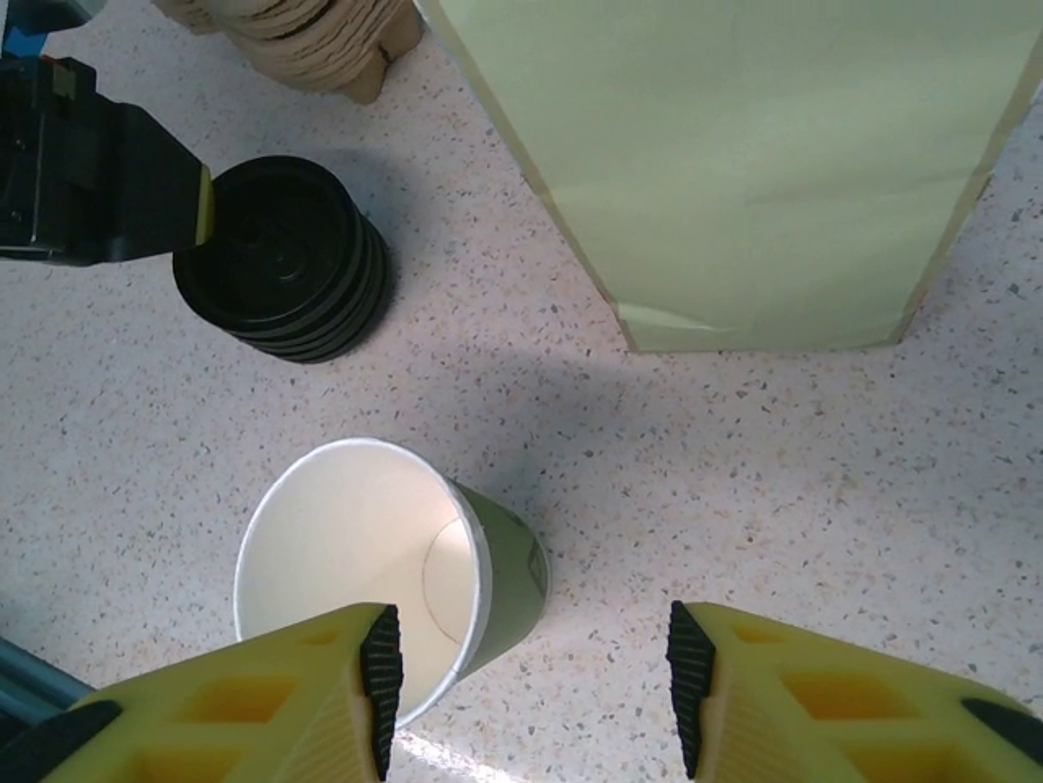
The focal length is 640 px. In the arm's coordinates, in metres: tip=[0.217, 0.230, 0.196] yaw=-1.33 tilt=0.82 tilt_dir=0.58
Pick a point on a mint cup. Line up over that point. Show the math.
Mint cup: at (360, 526)
Spot straight below the gripper: (684, 611)
Gap right in the image ≈ -0.113 m
Gap up in the image ≈ 0.033 m
Image right, in the arm's axes = (cos(yaw), sin(yaw)) = (cos(-1.33), sin(-1.33)) = (0.238, -0.971)
Image up, in the arm's axes = (-sin(yaw), cos(yaw)) = (0.971, 0.238)
Move = gap right × image right + gap up × image up = -0.113 × (0.238, -0.971) + 0.033 × (0.971, 0.238) = (0.005, 0.118) m
Goal = tip + move = (0.217, 0.230) + (0.005, 0.118) = (0.222, 0.348) m
Distance to move = √(0.005² + 0.118²) = 0.118 m
Lined up before moving (within 0.02 m)? 0.118 ≥ 0.02, so no
